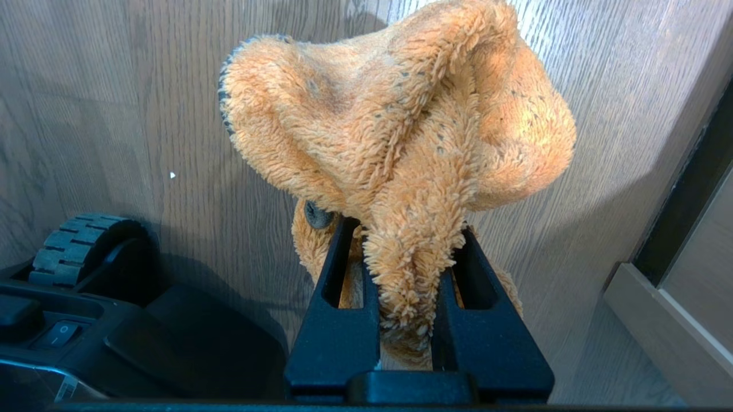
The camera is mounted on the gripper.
What's the camera depth reading for the spot at pixel (543, 294), in inches? Tell me briefly. -> Somewhere near 20.1 in.
distance from camera to the spot at pixel (46, 329), in inches? Tell me briefly. -> The depth is 12.3 in.
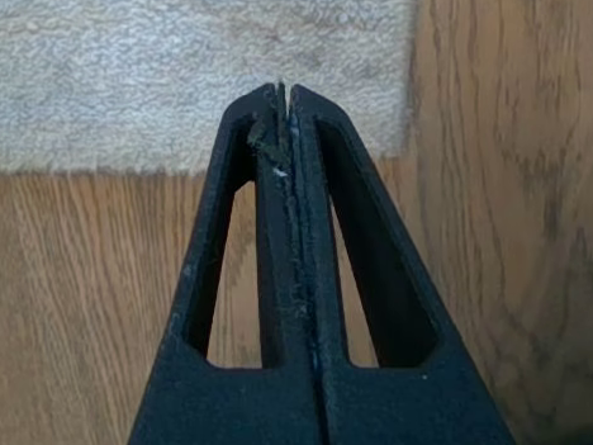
What's the camera depth reading for the spot at pixel (4, 155), in inches? Tell me briefly. -> Somewhere near 18.1 in.
distance from camera to the spot at pixel (132, 251), in inches? Tell me briefly. -> The depth is 20.0 in.
